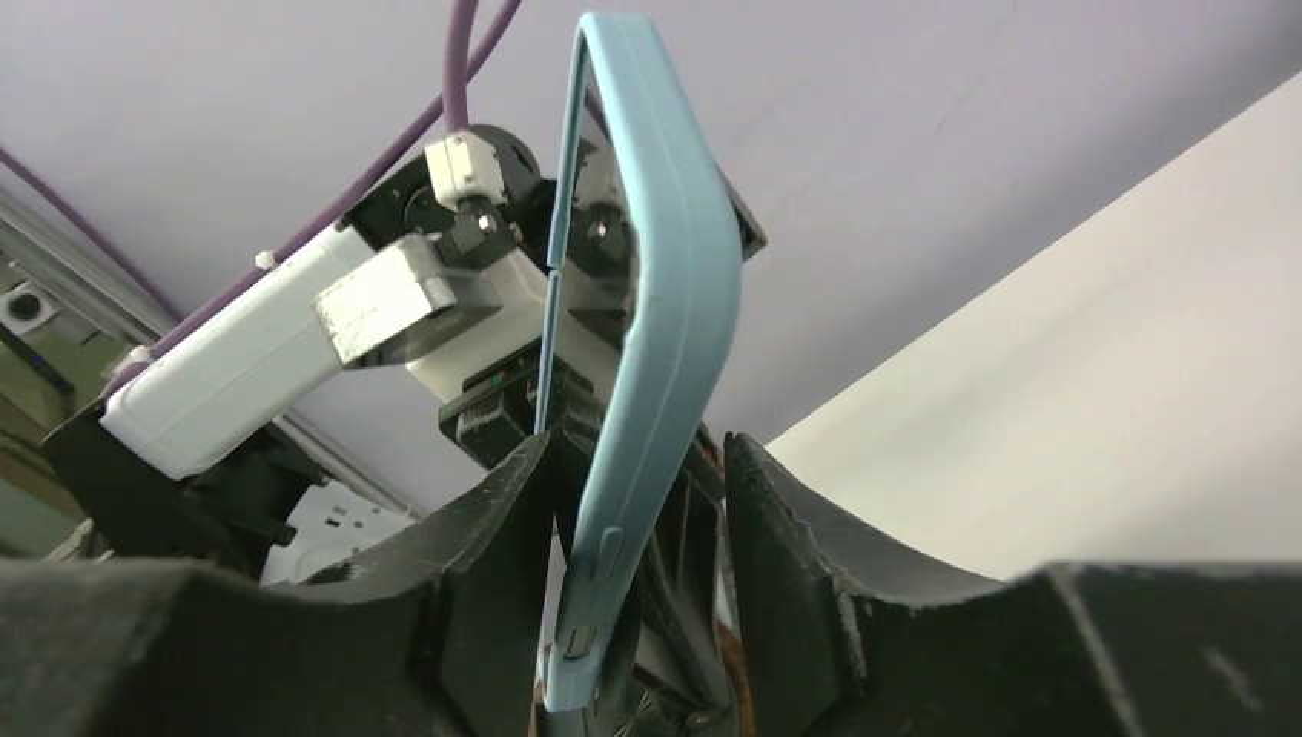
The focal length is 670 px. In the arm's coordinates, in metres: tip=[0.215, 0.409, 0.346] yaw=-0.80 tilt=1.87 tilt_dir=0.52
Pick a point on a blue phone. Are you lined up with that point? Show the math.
Blue phone: pixel (645, 309)
Going straight down, the gripper lands: below the picture
Gap right in the picture ≈ 0.035 m
Gap up in the picture ≈ -0.053 m (as if seen from straight overhead; perspective puts the point's pixel above the landing spot)
Picture right, in the arm's axes = (cos(yaw), sin(yaw)) = (cos(-0.80), sin(-0.80)) = (0.697, -0.717)
Picture up, in the arm's axes = (-sin(yaw), cos(yaw)) = (0.717, 0.697)
Move = gap right × picture right + gap up × picture up = 0.035 × (0.697, -0.717) + (-0.053) × (0.717, 0.697) = (-0.014, -0.062) m
New position = tip + move = (0.215, 0.409) + (-0.014, -0.062) = (0.201, 0.347) m
Distance to move = √((-0.014)² + (-0.062)²) = 0.064 m
Lined up (within 0.02 m)? 0.064 ≥ 0.02, so no
